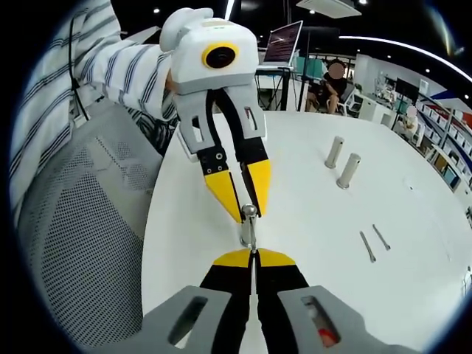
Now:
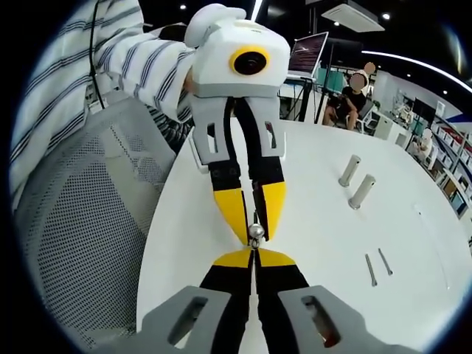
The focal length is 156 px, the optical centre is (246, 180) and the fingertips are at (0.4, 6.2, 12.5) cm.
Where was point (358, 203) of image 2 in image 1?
[346, 182]
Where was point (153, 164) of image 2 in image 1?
[141, 170]
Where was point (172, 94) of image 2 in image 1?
[156, 94]
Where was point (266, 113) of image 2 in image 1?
[244, 100]
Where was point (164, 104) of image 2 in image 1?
[148, 105]
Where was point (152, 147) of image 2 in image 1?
[139, 153]
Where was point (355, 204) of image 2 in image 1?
[344, 184]
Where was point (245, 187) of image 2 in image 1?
[233, 169]
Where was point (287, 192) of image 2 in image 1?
[273, 169]
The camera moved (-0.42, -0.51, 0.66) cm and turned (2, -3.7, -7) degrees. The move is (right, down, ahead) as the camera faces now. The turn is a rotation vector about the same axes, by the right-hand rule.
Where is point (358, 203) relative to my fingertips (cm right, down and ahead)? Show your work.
Match in image 1: (346, 182)
Lens distortion: too large to triangulate
Depth by eye: about 21.7 cm
Right of the camera: about 19.3 cm
Down from the camera: about 3.9 cm
From the fingertips = (right, down, depth) - fingertips = (19.3, 3.9, 21.7) - (0.4, 6.2, 12.5) = (18.9, -2.3, 9.2) cm
Between the fingers? no
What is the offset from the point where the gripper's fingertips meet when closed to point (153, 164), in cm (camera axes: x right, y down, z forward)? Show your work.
Match in image 1: (141, 170)
Lens distortion: too large to triangulate
Depth by eye: about 25.6 cm
Right of the camera: about -17.6 cm
Down from the camera: about -3.1 cm
From the fingertips = (right, down, depth) - fingertips = (-17.6, -3.1, 25.6) - (0.4, 6.2, 12.5) = (-18.0, -9.3, 13.1) cm
Between the fingers? no
